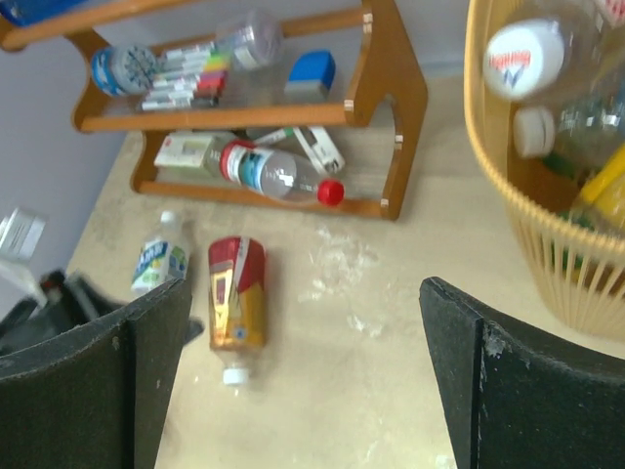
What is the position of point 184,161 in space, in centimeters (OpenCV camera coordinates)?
(-20.2, -11.4, 66.3)

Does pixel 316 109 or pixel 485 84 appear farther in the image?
pixel 316 109

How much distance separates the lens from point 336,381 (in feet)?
1.577

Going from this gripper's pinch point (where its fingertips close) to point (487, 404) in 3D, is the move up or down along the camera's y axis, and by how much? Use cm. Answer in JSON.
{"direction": "down", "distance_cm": 2.0}

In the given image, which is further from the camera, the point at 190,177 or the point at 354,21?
the point at 190,177

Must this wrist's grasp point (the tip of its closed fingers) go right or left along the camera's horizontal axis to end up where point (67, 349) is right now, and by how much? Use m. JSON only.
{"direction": "left", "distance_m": 0.046}

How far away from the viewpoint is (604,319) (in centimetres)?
29.1

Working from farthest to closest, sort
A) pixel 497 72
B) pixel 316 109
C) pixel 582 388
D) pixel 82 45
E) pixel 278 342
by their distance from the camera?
1. pixel 82 45
2. pixel 278 342
3. pixel 316 109
4. pixel 497 72
5. pixel 582 388

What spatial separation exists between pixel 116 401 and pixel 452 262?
42.6cm

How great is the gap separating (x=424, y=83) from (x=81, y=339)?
20.71 inches

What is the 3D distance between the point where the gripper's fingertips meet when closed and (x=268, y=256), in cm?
44.6

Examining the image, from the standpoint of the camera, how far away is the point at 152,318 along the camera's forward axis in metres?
0.113

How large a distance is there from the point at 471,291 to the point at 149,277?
17.14 inches

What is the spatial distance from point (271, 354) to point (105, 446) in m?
0.457

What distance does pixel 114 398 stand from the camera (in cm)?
9.2

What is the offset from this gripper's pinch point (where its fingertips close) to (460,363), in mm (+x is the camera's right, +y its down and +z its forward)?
(42, 17, -38)

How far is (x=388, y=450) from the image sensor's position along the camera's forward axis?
0.429 meters

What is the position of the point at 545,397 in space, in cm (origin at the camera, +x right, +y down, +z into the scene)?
(4.0, 2.8, 7.2)

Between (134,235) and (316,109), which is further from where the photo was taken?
(134,235)

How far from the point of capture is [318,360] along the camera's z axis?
0.500 meters

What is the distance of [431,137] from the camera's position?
0.538 meters

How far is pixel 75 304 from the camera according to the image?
30.7 cm

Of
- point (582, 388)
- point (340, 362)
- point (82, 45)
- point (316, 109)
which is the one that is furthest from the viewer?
point (82, 45)

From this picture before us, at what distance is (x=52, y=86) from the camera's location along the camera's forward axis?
78.1cm

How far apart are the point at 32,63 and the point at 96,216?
0.292 meters

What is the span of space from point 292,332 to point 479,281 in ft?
0.757

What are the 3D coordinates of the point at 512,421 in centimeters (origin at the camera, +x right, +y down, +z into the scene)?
(4.0, 3.8, 8.4)
